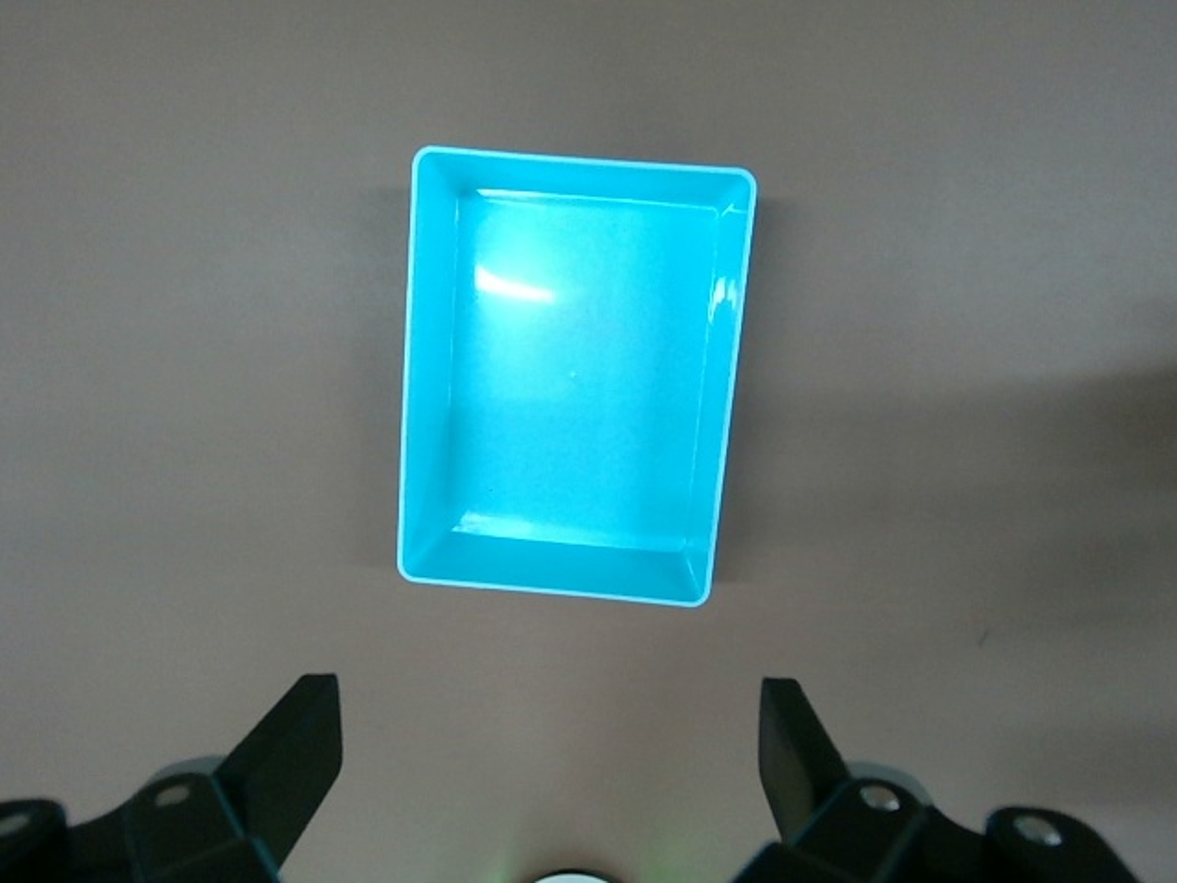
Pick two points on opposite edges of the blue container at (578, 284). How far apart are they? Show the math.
Real span ≈ 32.7 cm
Edge pixels: (554, 594), (585, 161)
Span in the image = √((585 - 554)² + (594 - 161)²) = 434 px
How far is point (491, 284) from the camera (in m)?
0.609
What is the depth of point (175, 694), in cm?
68.4
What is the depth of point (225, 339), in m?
0.624
